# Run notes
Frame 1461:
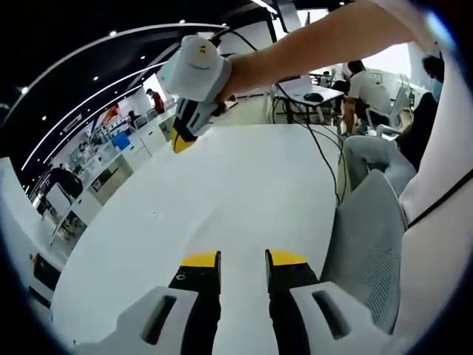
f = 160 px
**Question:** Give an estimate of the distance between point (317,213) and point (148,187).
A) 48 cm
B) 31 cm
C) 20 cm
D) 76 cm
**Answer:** D)

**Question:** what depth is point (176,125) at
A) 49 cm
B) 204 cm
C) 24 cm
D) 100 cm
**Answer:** C)

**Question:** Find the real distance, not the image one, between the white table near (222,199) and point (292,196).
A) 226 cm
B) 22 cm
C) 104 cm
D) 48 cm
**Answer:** B)

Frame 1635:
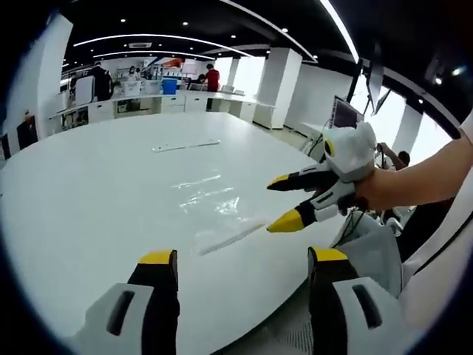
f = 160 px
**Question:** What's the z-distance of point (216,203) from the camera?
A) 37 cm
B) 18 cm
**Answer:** A)

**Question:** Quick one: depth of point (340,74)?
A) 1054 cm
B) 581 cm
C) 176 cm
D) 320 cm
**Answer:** D)

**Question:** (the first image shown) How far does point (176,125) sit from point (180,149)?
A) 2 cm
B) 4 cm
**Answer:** B)

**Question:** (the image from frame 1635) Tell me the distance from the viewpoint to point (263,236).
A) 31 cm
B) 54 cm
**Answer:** A)

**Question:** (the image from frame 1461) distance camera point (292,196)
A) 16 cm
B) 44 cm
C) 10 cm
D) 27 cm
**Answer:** B)

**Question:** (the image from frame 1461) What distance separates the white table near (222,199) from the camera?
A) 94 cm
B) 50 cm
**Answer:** B)

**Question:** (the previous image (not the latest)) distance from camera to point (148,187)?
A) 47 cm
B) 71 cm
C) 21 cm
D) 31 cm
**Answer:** B)

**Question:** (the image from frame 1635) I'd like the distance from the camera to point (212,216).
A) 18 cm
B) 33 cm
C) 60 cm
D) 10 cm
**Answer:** B)

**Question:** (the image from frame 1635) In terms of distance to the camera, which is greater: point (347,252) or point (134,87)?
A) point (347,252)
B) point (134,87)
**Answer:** B)

